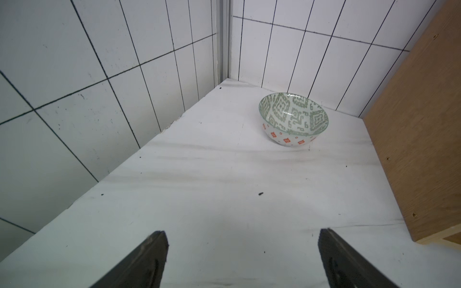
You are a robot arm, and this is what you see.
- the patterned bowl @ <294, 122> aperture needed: 10.9 cm
